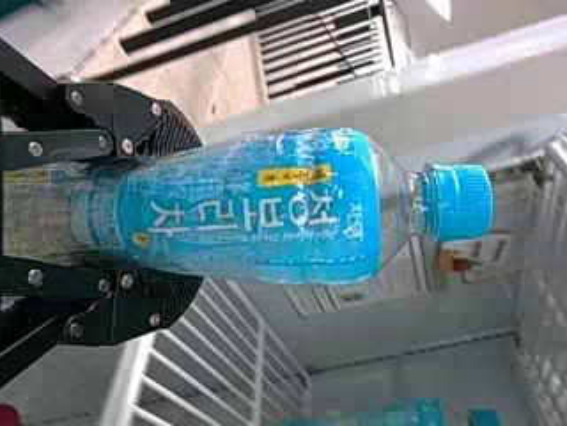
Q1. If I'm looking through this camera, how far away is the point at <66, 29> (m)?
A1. 1.440

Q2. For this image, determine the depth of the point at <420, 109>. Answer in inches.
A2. 9.9

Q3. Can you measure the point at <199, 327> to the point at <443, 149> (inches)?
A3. 9.0

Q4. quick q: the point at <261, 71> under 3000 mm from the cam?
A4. Nope.

